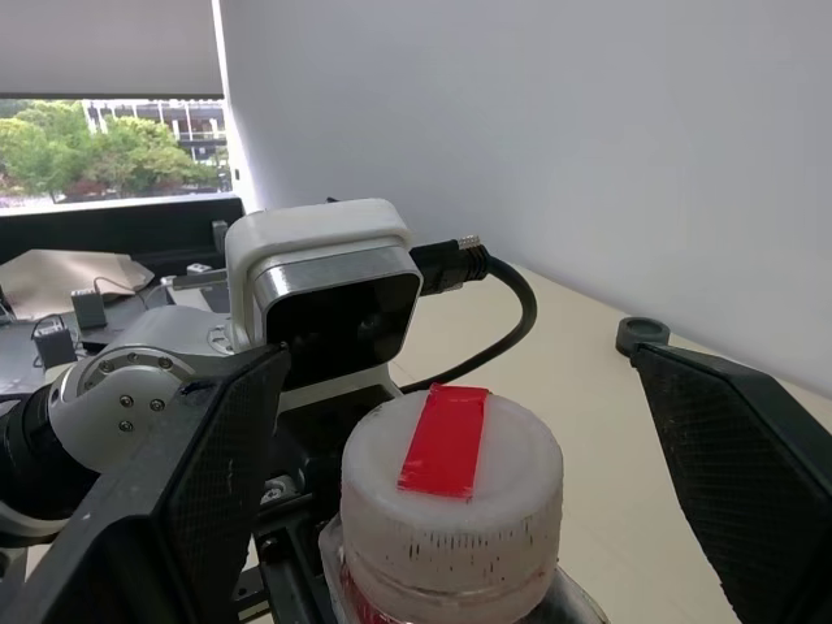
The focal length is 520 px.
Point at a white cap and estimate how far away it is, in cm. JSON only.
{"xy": [434, 559], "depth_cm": 7.1}
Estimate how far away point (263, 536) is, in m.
0.130
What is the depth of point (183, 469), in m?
0.062
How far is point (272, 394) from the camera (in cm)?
9.4
